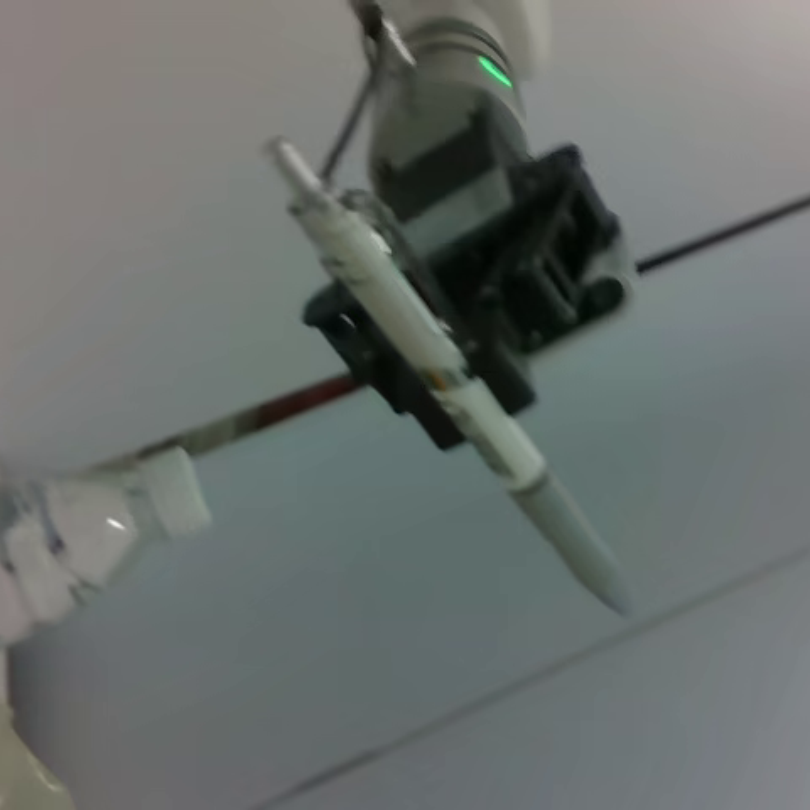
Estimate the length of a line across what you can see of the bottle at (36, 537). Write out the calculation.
Real size: about 5.3 cm
Opposite edges: (16, 481), (64, 615)
Apparent size = sqrt((64 - 16)^2 + (615 - 481)^2) = 142 px
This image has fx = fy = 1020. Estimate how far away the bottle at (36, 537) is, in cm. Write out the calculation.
Depth = focal length * real size / apparent size = 1020 * 5.3 / 142 = 38.1 cm
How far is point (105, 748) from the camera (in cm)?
66.2
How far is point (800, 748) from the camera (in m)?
0.550
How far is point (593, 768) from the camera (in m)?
0.569
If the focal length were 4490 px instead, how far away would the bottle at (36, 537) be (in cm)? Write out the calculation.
Depth = focal length * real size / apparent size = 4490 * 5.3 / 142 = 167.6 cm
